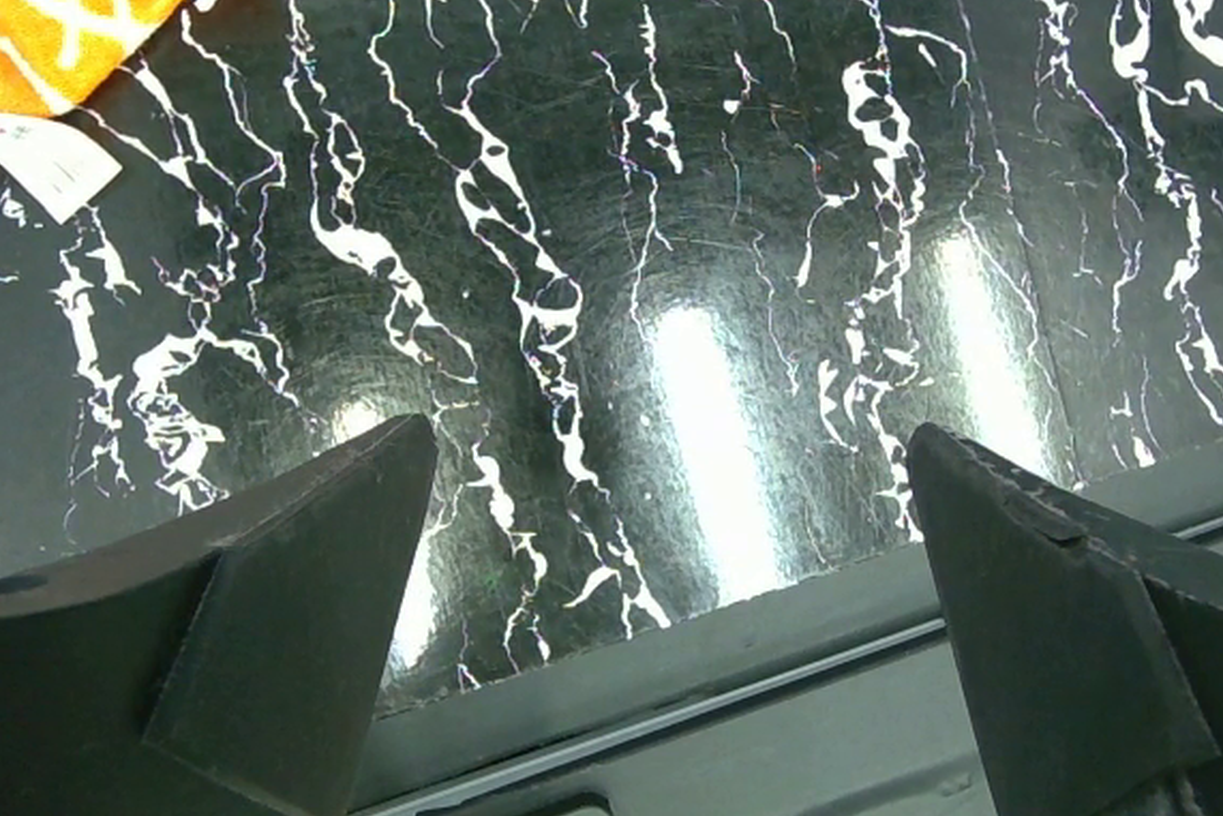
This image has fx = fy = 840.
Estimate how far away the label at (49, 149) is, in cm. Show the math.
Physical size ≈ 2.7 cm
Opposite edges: (17, 183), (69, 130)
Apparent size = √((69 − 17)² + (183 − 130)²) = 74 px
Distance from the camera = focal length × physical size / apparent size = 840 × 2.7 / 74 = 30.6 cm
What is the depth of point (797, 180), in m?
0.347
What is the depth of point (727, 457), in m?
0.339
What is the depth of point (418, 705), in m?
0.315
